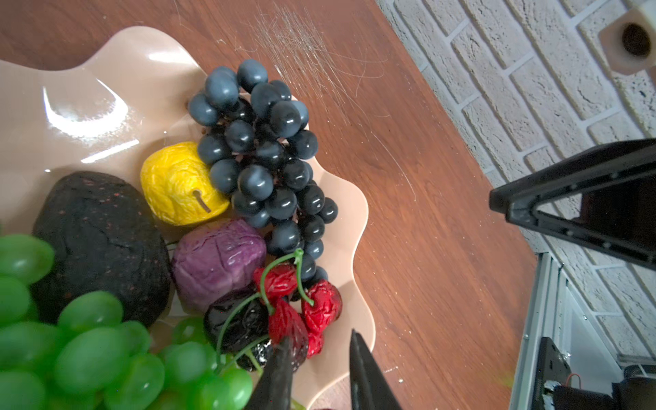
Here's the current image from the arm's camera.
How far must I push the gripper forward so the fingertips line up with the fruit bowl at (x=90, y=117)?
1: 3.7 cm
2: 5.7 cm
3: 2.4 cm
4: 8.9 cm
4
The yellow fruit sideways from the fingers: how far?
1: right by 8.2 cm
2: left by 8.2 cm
2
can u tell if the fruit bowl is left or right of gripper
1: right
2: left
2
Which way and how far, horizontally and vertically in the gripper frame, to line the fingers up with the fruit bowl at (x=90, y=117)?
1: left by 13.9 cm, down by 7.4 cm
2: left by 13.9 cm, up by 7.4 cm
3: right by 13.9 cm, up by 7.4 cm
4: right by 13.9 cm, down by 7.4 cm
2
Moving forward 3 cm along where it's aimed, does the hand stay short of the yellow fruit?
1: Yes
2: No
1
